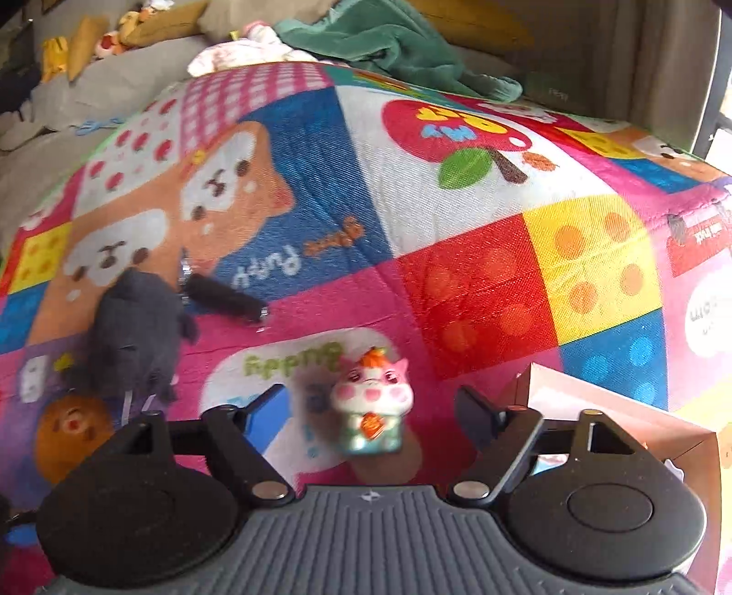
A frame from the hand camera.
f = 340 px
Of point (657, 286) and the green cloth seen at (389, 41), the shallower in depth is point (657, 286).
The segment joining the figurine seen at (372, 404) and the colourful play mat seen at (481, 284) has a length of 11.2 centimetres.
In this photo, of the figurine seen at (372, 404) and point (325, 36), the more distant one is point (325, 36).
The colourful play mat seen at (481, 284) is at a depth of 22.9 centimetres.
